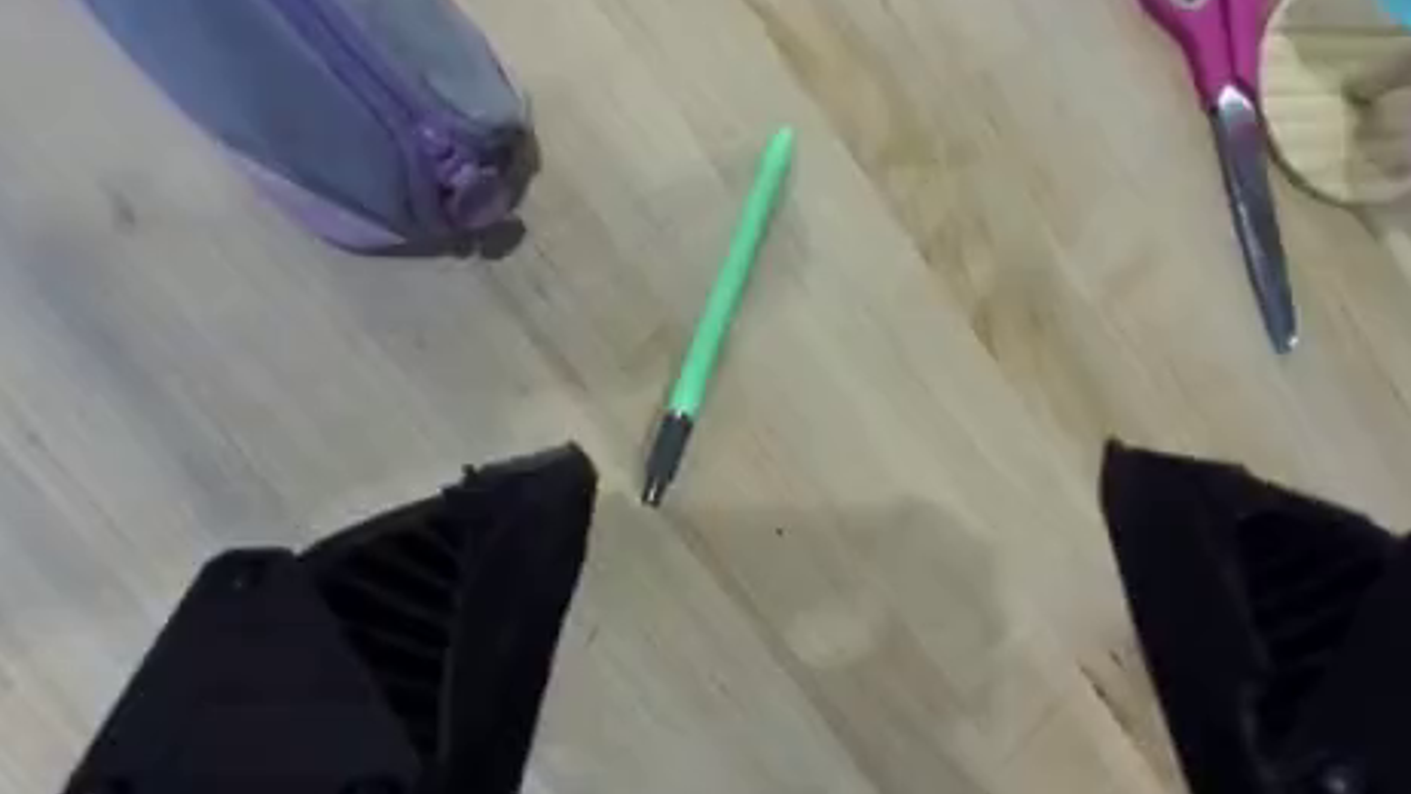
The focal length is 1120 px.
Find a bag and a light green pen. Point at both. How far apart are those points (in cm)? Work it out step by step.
Bag: pixel (267, 1), depth ≈ 28.4 cm
Light green pen: pixel (777, 160), depth ≈ 40.7 cm
Offset across the image ≈ 12.4 cm
Depth offset = 40.7 - 28.4 = 12.3 cm
Distance = √(offset across the image² + depth offset²) = √(12.4² + 12.3²) = 17.5 cm
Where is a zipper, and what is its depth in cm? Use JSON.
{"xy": [432, 129], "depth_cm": 30.5}
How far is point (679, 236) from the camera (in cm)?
40.0
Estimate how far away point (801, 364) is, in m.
0.411
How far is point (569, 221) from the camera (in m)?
0.390
